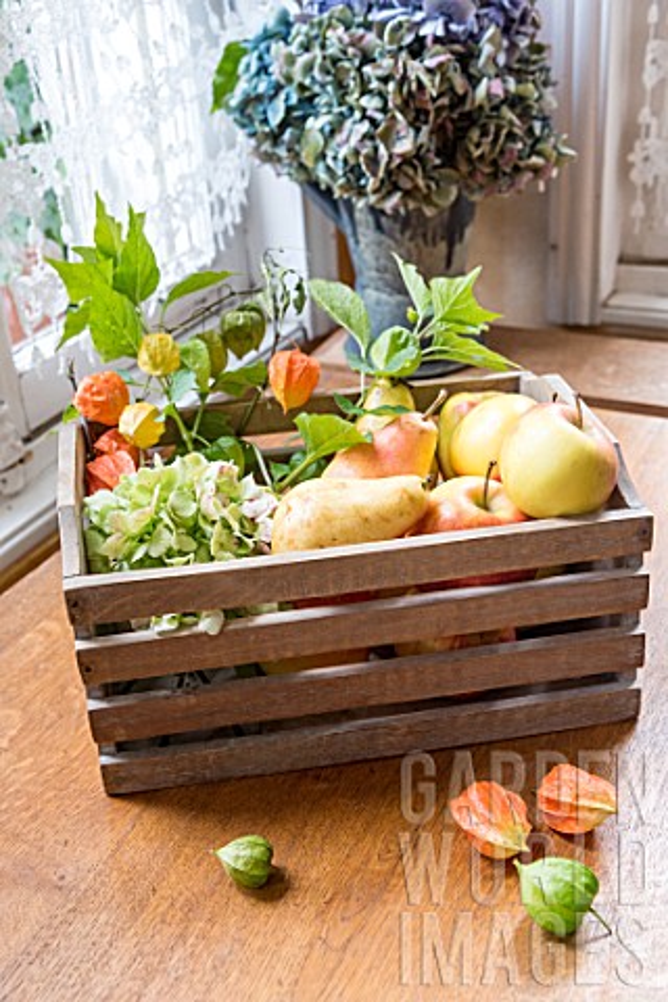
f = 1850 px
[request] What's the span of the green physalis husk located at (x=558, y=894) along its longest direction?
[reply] 6.7 centimeters end to end.
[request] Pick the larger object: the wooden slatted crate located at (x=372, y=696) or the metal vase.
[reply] The wooden slatted crate wins.
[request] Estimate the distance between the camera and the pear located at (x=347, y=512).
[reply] Approximately 113.7 centimeters.
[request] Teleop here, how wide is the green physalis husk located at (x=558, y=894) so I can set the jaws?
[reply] About 4.4 centimeters.
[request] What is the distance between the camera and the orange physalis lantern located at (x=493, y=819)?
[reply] The camera is 112.4 centimeters from the orange physalis lantern located at (x=493, y=819).
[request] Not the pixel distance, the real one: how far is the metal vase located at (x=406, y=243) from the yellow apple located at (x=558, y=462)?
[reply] My estimate is 52.8 centimeters.
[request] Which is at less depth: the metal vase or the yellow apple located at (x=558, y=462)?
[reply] The yellow apple, I think.
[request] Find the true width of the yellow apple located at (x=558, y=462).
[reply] Approximately 7.2 centimeters.
